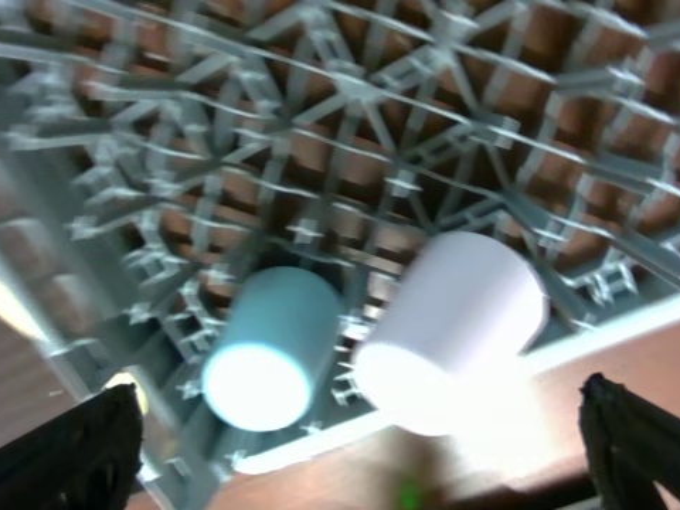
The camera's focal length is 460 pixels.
<question>how far ahead along the gripper direction is the light blue cup located at [272, 353]
Measure in centimeters.</question>
<answer>12.0</answer>
<question>Relative to the gripper, how far over to the left or right is the light blue cup located at [272, 353]? Measure in centimeters.</question>
<answer>4.1 to the left</answer>
